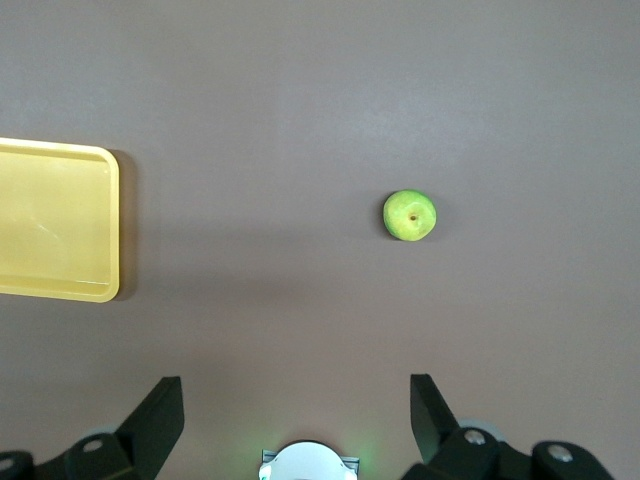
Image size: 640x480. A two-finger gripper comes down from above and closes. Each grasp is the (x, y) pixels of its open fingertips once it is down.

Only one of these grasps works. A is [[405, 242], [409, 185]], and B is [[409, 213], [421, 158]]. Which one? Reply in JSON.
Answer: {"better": "A", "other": "finger_hits_object"}

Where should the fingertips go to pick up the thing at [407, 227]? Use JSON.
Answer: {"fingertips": [[392, 238], [424, 190]]}

